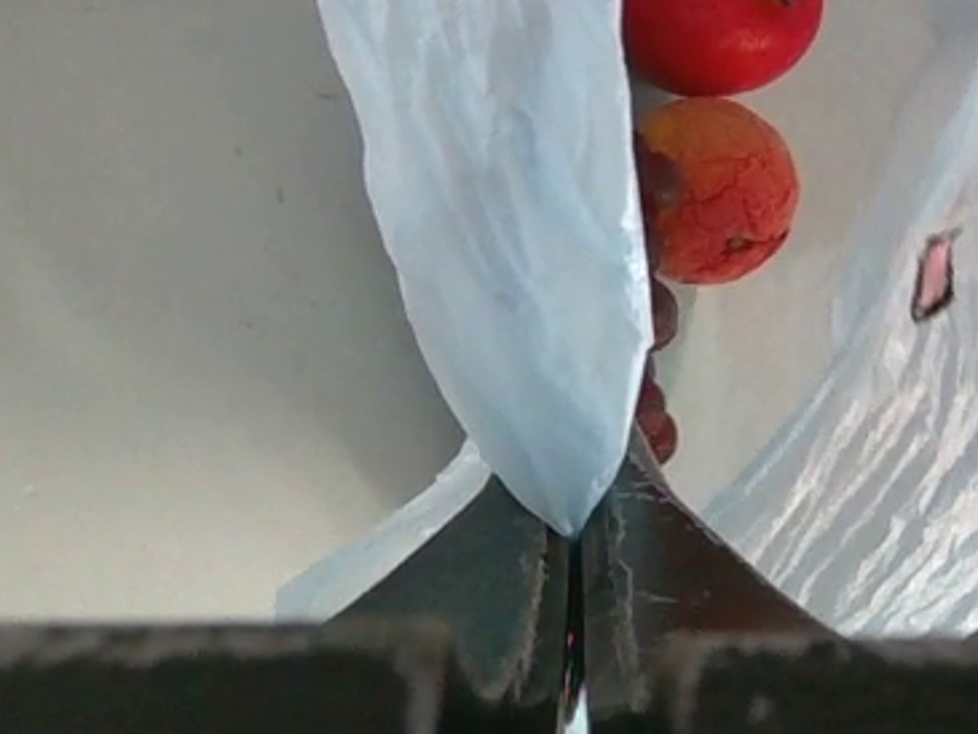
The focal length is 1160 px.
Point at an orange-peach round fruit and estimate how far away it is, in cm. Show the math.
Location: (724, 229)
Endpoints: (714, 98), (730, 279)
Span in pixels = sqrt((730 - 714)**2 + (279 - 98)**2) = 182 px
Actual span ~ 6.0 cm
Depth = focal length * actual span / span in pixels = 1160 * 6.0 / 182 = 38.2 cm
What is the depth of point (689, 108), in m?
0.380
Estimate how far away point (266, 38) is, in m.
0.360
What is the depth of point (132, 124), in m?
0.330
